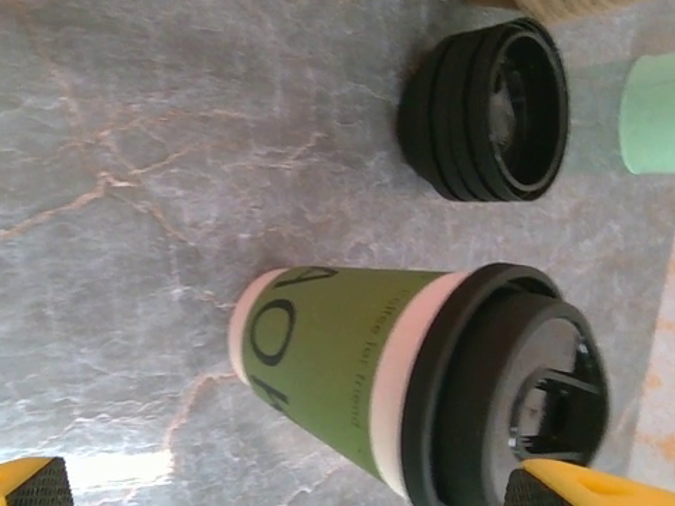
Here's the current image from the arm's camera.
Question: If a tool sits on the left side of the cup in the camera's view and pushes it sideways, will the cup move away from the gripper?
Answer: Yes.

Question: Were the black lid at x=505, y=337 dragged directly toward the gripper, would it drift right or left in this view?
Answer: Left.

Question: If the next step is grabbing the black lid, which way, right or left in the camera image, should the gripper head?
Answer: Right.

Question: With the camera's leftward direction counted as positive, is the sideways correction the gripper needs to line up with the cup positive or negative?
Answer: Negative.

